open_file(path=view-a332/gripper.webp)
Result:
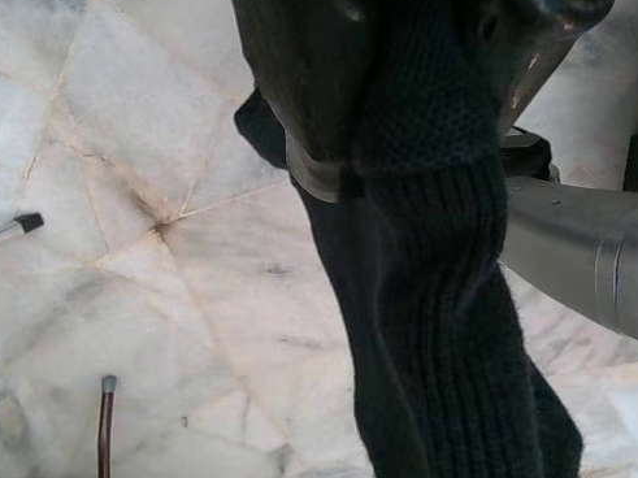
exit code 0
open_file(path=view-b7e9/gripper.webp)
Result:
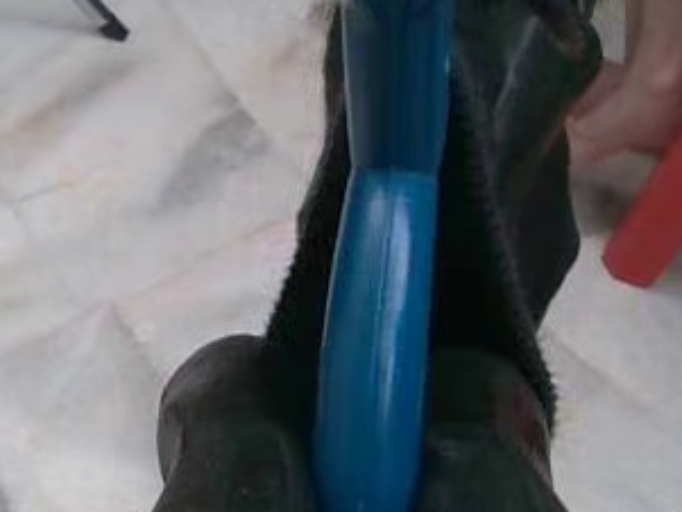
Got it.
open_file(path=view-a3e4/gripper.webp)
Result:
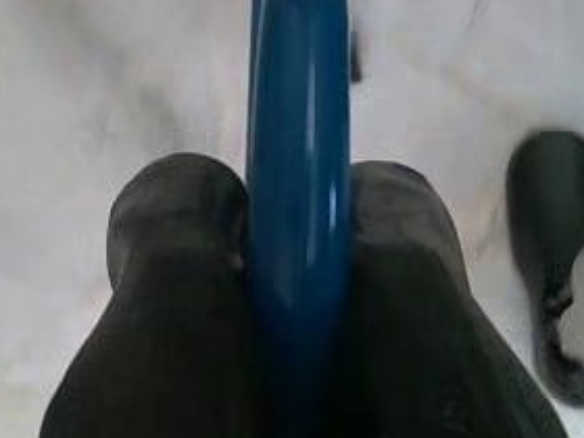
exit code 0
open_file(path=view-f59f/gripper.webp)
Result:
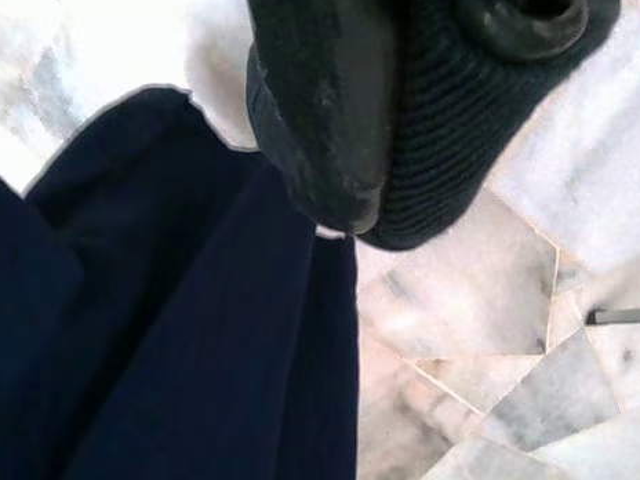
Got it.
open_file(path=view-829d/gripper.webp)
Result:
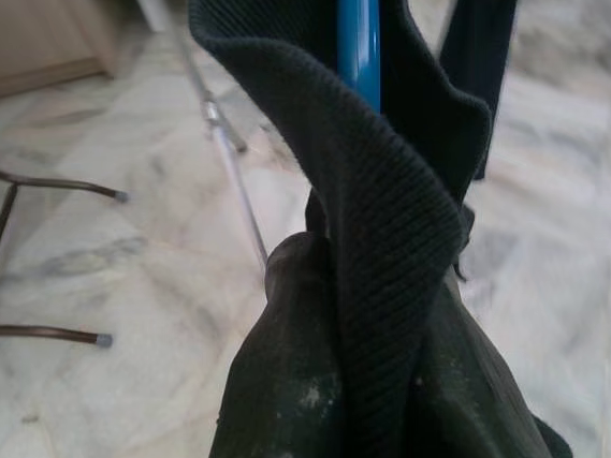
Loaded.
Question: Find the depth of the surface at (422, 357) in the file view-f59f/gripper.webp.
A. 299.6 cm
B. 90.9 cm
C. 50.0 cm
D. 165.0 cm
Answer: B.

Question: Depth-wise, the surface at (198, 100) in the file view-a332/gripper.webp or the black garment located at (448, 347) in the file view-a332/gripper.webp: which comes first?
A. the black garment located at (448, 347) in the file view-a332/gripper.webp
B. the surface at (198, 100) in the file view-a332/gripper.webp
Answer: A.

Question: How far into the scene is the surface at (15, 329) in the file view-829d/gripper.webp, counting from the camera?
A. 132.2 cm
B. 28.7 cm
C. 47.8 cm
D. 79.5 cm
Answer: D.

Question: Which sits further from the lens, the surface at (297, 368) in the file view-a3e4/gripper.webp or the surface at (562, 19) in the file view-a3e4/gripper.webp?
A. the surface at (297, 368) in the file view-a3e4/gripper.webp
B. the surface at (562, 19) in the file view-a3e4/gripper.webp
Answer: B.

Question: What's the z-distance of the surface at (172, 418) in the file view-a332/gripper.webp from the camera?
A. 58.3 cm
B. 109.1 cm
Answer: B.

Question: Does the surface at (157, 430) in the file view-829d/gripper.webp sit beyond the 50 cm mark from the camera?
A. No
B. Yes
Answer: B.

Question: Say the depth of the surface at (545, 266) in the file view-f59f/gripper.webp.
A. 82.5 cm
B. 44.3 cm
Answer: A.

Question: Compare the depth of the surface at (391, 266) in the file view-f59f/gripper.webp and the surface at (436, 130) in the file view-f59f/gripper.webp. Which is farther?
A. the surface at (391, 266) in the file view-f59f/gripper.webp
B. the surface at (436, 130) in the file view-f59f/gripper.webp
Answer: A.

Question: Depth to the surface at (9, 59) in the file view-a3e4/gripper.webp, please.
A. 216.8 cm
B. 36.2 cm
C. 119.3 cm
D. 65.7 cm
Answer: D.

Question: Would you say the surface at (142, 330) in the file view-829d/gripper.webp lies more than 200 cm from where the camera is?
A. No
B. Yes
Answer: A.

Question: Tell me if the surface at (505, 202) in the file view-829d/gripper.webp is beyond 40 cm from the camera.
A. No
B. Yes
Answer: B.

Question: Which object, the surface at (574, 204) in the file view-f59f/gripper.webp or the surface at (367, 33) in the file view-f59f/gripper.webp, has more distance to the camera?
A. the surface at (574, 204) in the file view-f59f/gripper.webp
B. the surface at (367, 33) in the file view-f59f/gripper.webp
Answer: A.

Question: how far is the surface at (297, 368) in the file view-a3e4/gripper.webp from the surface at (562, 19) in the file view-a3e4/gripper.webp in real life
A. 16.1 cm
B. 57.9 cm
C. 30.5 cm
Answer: B.

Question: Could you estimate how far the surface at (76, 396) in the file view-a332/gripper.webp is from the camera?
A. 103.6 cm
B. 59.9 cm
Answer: A.

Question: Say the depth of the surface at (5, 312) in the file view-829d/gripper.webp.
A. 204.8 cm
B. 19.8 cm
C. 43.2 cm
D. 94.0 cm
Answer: D.

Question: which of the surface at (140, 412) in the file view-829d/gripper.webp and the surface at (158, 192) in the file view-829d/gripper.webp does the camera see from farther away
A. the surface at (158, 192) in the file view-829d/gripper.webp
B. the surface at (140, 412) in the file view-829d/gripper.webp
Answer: A.

